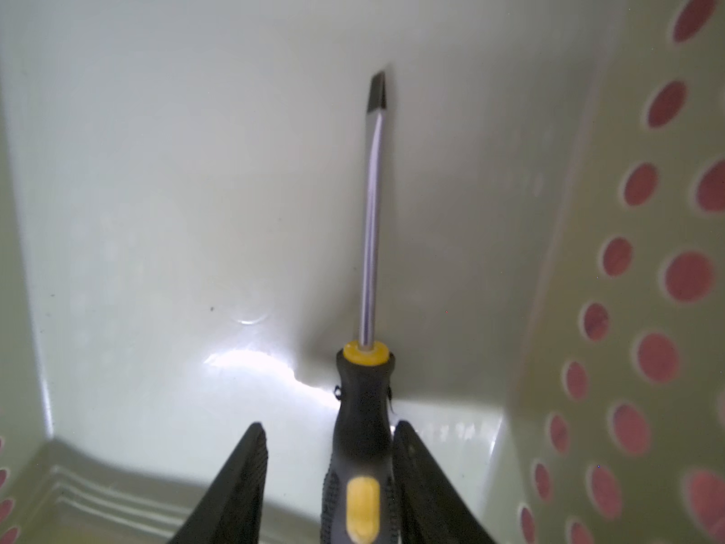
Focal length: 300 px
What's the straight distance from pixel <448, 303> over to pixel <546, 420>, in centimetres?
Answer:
Looks like 3.9 cm.
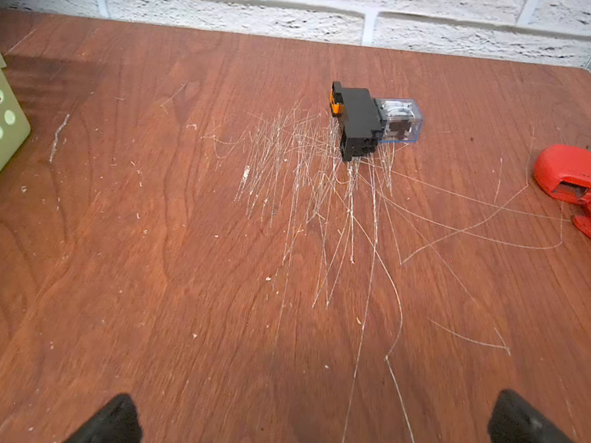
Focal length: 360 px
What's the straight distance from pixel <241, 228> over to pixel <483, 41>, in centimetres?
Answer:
Looks like 37.3 cm.
